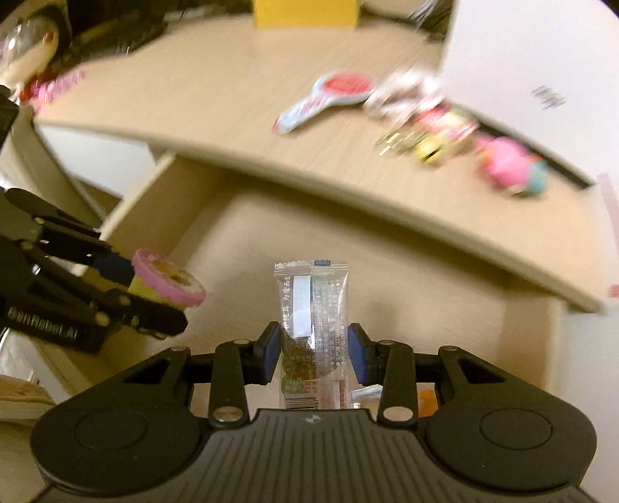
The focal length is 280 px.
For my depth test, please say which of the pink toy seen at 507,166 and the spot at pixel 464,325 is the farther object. the spot at pixel 464,325
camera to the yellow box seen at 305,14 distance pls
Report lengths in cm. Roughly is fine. 37 cm
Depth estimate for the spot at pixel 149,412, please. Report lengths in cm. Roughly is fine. 5 cm
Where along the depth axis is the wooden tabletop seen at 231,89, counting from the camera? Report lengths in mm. 291 mm
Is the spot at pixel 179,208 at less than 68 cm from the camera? yes
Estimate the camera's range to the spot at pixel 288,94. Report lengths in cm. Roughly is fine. 28 cm
